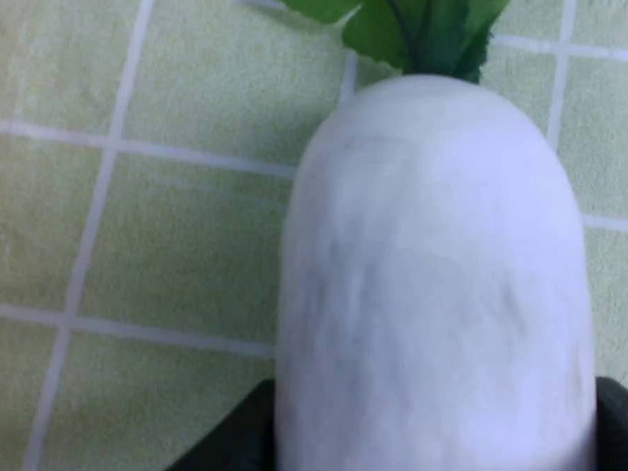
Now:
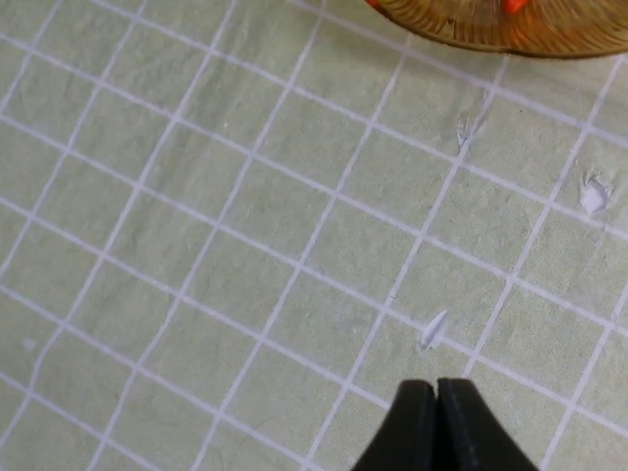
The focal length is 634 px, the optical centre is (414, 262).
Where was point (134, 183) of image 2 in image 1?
out of view
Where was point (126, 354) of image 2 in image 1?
out of view
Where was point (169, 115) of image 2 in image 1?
out of view
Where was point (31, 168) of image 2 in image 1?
out of view
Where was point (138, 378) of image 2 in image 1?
out of view
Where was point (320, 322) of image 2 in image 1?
out of view
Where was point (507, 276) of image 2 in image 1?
out of view
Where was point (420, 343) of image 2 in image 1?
out of view
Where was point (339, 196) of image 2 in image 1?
out of view
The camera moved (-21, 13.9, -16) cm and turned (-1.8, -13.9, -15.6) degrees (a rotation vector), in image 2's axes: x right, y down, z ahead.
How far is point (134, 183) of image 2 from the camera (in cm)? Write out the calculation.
Match in image 1: out of view, so can't triangulate
Depth by eye: about 33.1 cm
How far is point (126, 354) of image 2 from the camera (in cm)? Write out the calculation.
Match in image 1: out of view, so can't triangulate
Depth by eye: about 31.9 cm
